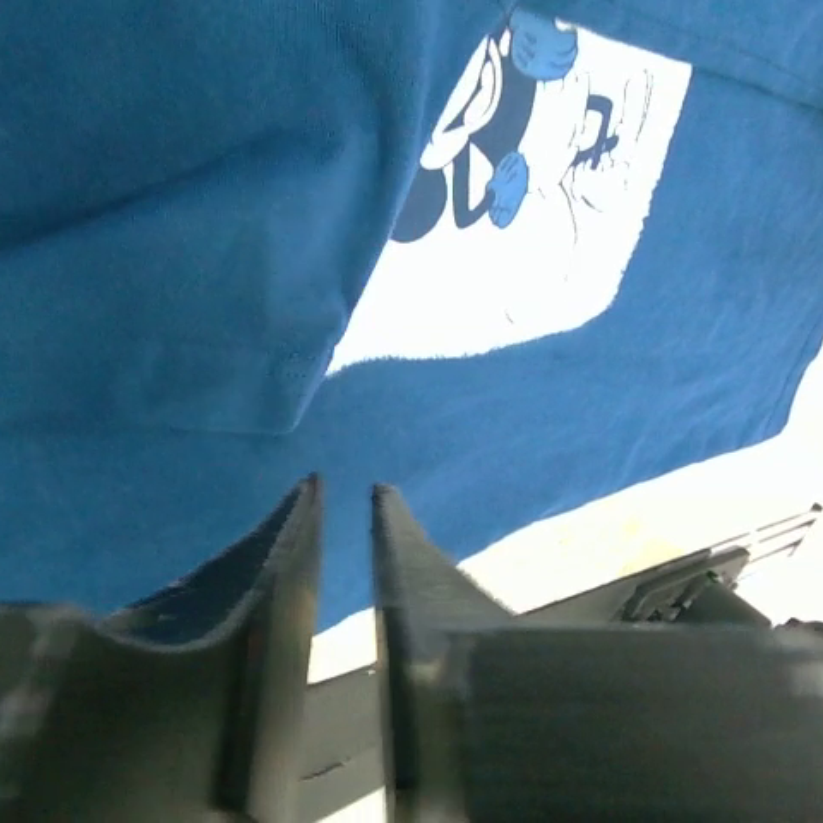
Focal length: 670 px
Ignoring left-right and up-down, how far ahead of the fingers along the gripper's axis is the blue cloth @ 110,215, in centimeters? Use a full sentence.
The blue cloth @ 110,215 lies ahead of the gripper tips, along the gripper axis, by 4.2 centimeters.
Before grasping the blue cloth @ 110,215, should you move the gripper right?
No
